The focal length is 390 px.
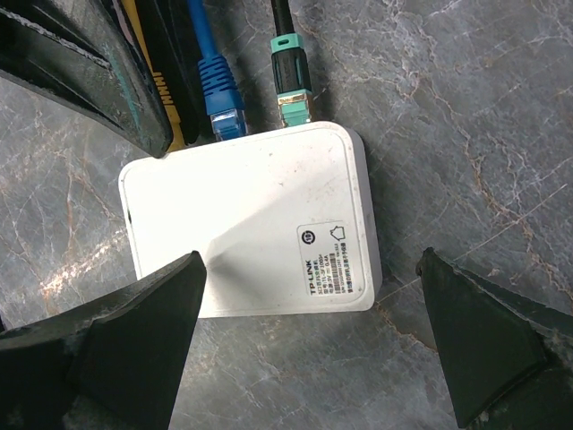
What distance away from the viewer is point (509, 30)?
0.134 m

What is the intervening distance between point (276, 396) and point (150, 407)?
8.8 centimetres

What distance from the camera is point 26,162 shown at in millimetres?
229

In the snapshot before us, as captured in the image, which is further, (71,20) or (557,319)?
(71,20)

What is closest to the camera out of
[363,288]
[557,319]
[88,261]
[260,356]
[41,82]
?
[557,319]

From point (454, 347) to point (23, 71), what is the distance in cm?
18.2

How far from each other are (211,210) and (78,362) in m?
0.087

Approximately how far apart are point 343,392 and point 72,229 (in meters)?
0.165

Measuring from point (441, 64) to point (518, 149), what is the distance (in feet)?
0.141

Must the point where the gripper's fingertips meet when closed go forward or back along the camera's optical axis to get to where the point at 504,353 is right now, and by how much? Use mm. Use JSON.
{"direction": "back", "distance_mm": 68}

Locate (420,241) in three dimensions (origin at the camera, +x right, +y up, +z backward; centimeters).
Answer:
(5.4, -1.1, -15.0)

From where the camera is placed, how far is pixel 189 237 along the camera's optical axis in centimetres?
16.1

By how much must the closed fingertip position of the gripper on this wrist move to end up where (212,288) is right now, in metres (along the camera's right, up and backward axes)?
(-0.039, -0.012, -0.009)

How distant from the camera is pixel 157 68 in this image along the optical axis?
0.529 ft

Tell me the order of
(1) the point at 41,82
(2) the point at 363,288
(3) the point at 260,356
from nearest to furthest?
(2) the point at 363,288
(1) the point at 41,82
(3) the point at 260,356

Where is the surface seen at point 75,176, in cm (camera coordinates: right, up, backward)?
(-11.2, 2.0, -21.6)

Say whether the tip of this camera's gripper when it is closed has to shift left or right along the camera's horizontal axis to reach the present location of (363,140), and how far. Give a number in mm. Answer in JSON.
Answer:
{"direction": "right", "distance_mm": 22}

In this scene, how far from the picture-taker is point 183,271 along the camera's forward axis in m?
0.127

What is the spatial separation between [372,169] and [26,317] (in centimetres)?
21.9

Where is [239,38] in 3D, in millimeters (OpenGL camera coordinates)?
(-20, 79, -174)

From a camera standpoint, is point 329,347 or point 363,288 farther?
point 329,347

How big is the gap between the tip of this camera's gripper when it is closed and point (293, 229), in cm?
1.6

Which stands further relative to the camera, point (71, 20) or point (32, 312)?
point (32, 312)

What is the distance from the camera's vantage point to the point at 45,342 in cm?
6.8

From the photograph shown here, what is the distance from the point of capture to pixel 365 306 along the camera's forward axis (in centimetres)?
13.4

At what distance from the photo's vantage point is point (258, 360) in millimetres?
181

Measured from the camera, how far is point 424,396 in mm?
154
